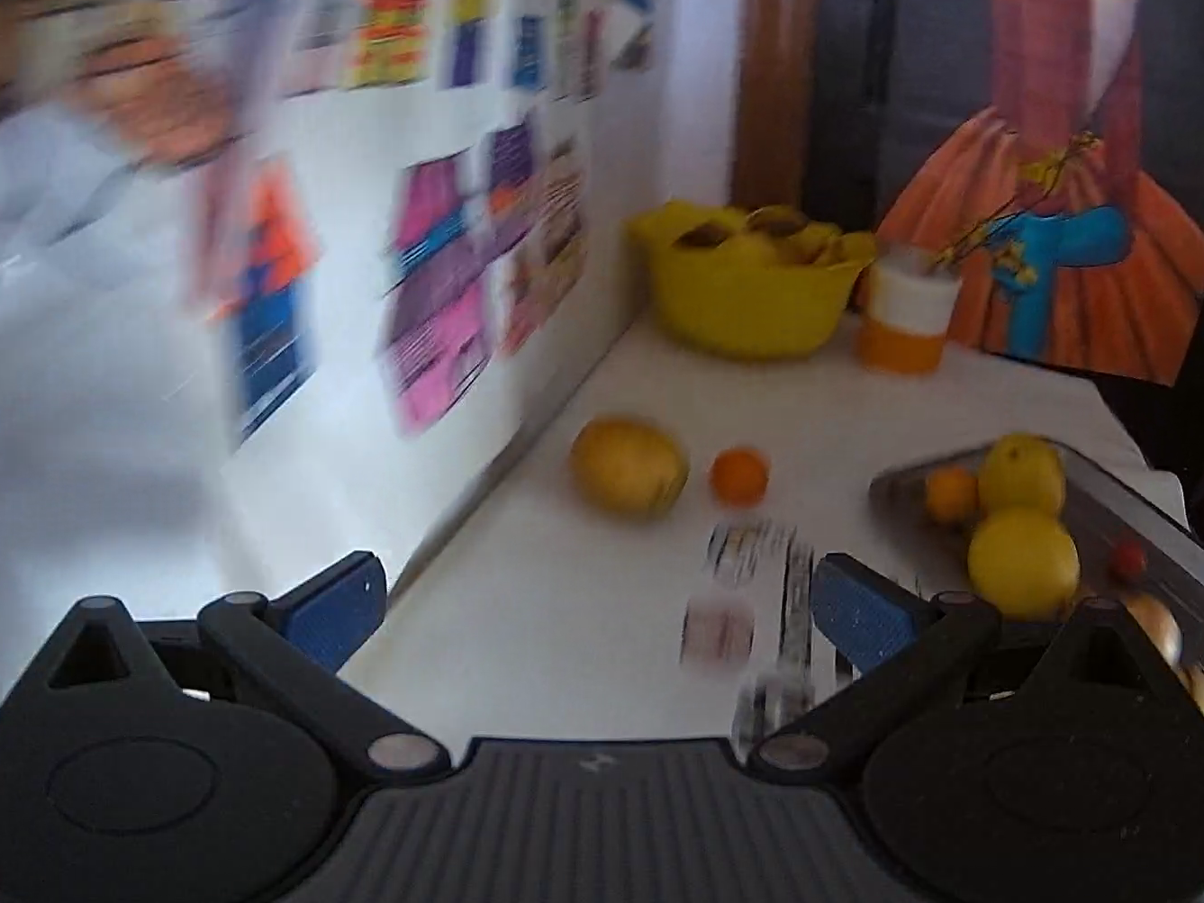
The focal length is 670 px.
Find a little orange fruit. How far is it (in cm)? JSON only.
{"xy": [952, 493], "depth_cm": 34.3}
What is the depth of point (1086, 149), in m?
0.689
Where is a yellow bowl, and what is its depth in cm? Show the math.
Pixel: (743, 313)
Opposite edges: (649, 268), (847, 303)
Size in the image = √((847 − 649)² + (303 − 268)²) = 201 px
True size ≈ 16.7 cm
Depth = focal length × true size ÷ size in the image = 670 × 16.7 ÷ 201 = 55.7 cm
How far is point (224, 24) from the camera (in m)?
0.135
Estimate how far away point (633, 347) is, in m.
0.560
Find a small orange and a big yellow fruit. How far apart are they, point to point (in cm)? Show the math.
Small orange: pixel (740, 477), depth ≈ 36.2 cm
Big yellow fruit: pixel (630, 466), depth ≈ 33.1 cm
Offset in the image plane ≈ 6.3 cm
Depth offset = 36.2 − 33.1 = 3.1 cm
Distance = √(offset in the image plane² + depth offset²) = √(6.3² + 3.1²) = 7.0 cm
